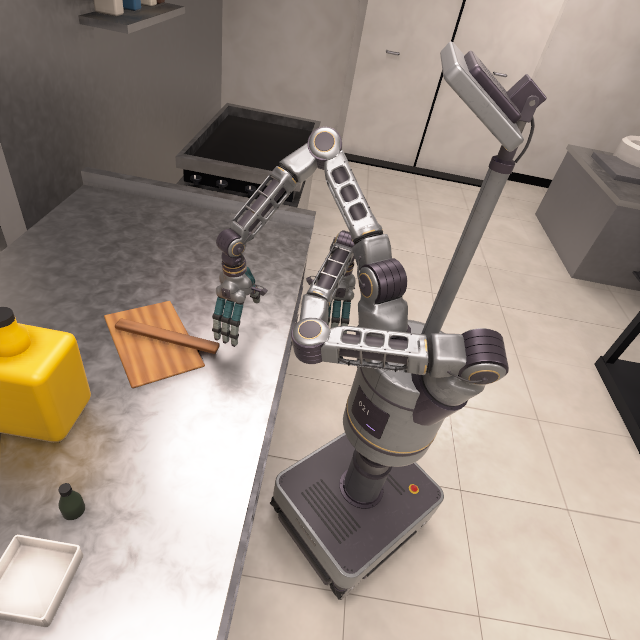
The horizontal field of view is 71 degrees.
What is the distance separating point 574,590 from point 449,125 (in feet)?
16.402

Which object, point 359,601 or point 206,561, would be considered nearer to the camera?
point 206,561

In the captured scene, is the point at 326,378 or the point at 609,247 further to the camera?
the point at 609,247

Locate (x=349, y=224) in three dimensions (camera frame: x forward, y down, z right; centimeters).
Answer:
(143.6, -30.5, 9.4)

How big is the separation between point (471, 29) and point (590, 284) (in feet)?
9.874

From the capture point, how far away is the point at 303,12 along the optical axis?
514.0 cm

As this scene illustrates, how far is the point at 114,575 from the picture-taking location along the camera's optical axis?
110.6 cm

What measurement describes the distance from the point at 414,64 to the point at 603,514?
4.815 metres

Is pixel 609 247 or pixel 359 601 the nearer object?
pixel 359 601

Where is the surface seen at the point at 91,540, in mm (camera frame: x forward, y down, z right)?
(1157, 567, -588)

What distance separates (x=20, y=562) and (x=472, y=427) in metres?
2.371

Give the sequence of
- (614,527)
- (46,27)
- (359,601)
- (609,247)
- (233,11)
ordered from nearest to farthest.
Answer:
1. (359,601)
2. (46,27)
3. (614,527)
4. (609,247)
5. (233,11)

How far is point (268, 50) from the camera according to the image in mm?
5421

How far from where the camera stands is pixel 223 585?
1.127m

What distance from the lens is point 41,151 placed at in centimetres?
236.0

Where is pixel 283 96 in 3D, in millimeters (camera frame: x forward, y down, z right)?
(5735, -2850, -465)

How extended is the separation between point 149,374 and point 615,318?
3.989 m

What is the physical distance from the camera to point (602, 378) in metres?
3.304

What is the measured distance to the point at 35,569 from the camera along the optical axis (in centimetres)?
108.3

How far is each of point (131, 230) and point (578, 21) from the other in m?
5.432

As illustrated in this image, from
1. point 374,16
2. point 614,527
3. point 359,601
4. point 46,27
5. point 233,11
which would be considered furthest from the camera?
point 233,11

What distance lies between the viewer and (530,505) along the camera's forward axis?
2.431 metres

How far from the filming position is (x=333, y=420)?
2.649m
